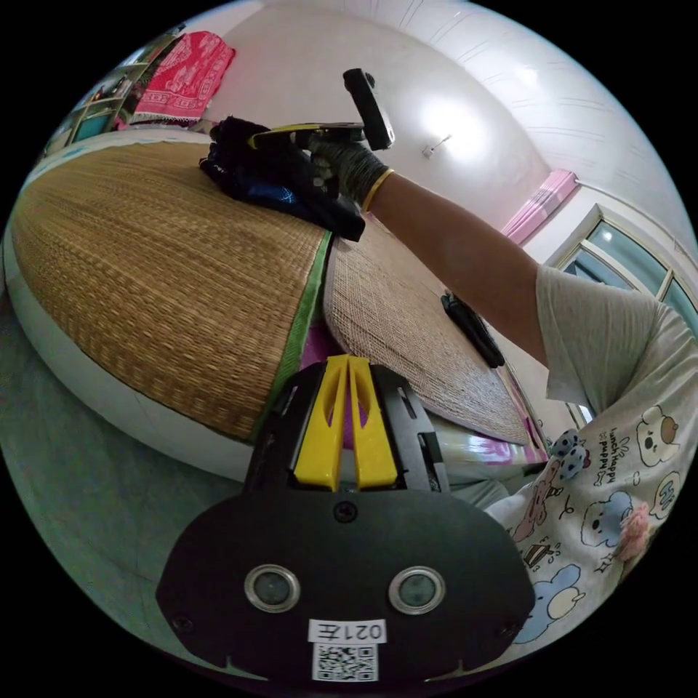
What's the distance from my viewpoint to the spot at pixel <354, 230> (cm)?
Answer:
55.8 centimeters
